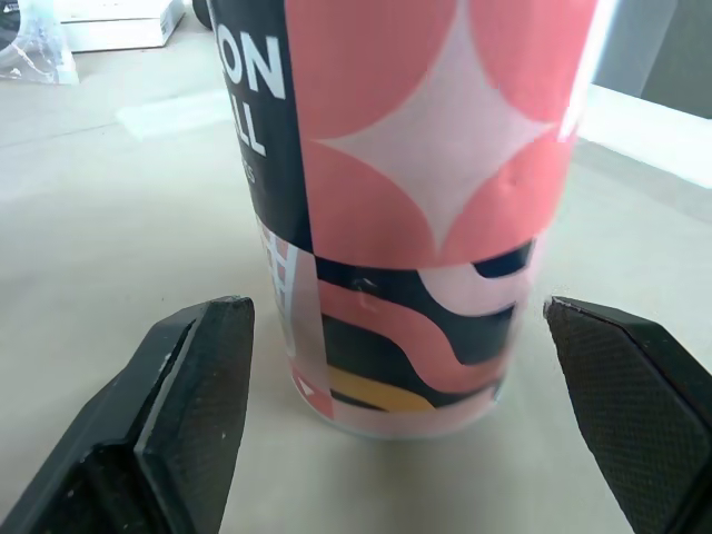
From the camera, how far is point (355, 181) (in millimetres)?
69

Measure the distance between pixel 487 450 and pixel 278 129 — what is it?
0.290 ft

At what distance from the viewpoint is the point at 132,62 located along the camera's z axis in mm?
351

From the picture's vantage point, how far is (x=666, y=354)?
6.8 cm

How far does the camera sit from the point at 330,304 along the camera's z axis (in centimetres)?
8.6

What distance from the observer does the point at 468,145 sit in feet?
0.214

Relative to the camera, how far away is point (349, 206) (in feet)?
0.235

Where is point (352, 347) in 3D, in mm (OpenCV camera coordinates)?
(-1, 16, 91)

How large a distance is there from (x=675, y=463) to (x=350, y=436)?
0.069 m

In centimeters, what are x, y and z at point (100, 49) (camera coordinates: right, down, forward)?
(-22.2, -19.0, 36.6)

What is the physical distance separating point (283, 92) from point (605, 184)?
19.5 cm

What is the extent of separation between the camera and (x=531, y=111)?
6.5 cm

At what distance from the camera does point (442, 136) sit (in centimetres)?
6.4

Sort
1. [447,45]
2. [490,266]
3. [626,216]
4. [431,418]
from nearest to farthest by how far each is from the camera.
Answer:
[447,45]
[490,266]
[431,418]
[626,216]

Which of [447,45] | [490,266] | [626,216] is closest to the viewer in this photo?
[447,45]

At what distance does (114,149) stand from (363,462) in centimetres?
21.9

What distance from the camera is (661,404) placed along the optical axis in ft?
0.210

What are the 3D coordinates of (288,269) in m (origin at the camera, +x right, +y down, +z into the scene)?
(-0.014, 0.000, 0.088)

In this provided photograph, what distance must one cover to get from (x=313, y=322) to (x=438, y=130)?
47mm

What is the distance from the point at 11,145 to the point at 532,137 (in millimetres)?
282

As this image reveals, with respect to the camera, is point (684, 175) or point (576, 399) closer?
point (576, 399)

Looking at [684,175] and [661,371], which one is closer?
[661,371]

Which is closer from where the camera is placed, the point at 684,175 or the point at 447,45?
the point at 447,45
